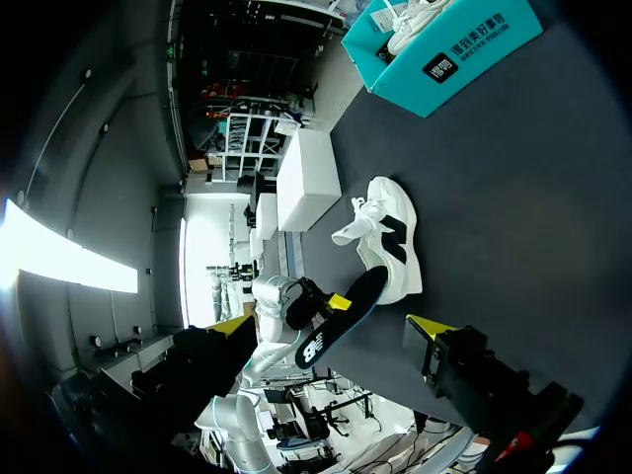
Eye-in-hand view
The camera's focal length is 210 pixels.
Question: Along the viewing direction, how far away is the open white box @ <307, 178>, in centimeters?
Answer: around 65.9 cm

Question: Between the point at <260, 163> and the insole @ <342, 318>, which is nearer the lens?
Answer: the insole @ <342, 318>

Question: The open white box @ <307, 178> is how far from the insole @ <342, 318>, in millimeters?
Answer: around 468 mm

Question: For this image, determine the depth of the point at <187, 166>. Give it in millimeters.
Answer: around 4120 mm

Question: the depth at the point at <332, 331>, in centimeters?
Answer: around 35.2 cm

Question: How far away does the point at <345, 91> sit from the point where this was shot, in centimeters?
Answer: around 204.9 cm

